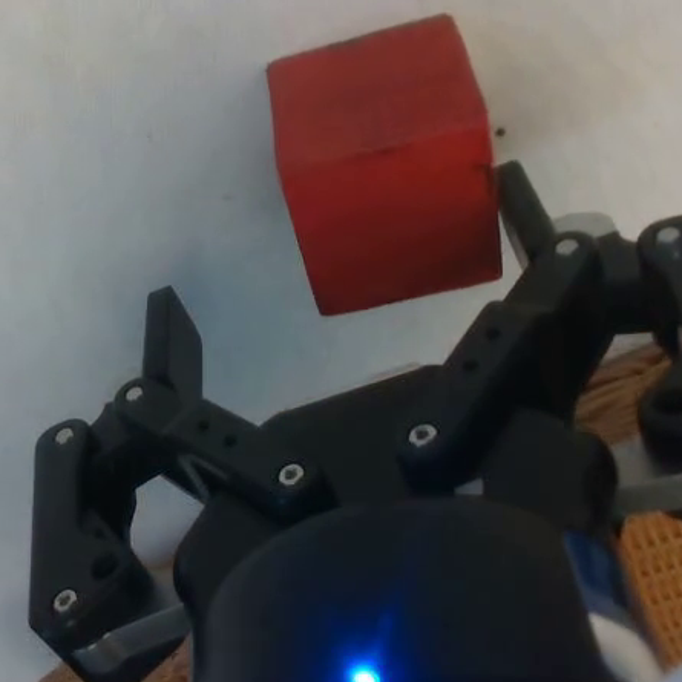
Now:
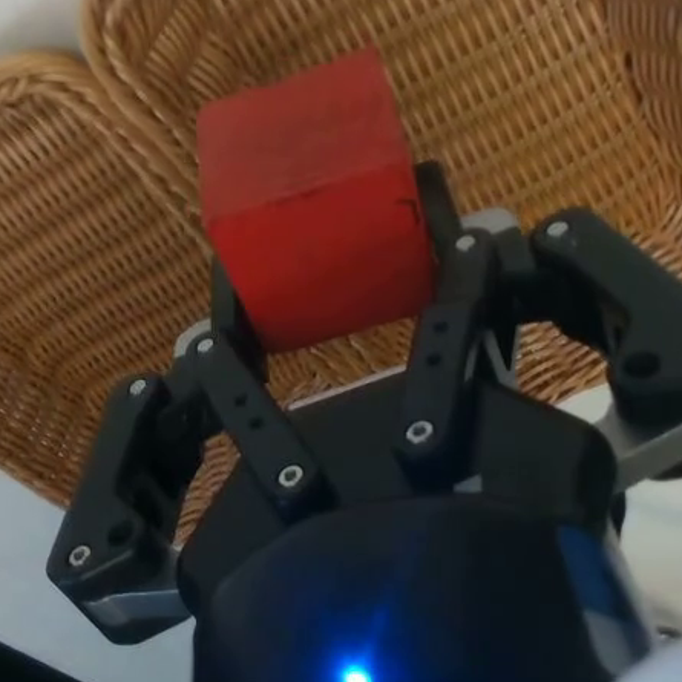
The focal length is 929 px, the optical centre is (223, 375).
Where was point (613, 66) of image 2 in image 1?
out of view
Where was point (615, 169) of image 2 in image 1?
out of view
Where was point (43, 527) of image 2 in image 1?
out of view
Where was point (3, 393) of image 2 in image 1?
out of view
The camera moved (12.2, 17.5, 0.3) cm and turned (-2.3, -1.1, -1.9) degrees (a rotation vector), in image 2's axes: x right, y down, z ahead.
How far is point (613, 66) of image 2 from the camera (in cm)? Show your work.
In image 1: out of view, so can't triangulate
Estimated depth ≈ 38.5 cm
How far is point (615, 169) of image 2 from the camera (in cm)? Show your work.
In image 1: out of view, so can't triangulate
Estimated depth ≈ 41.9 cm
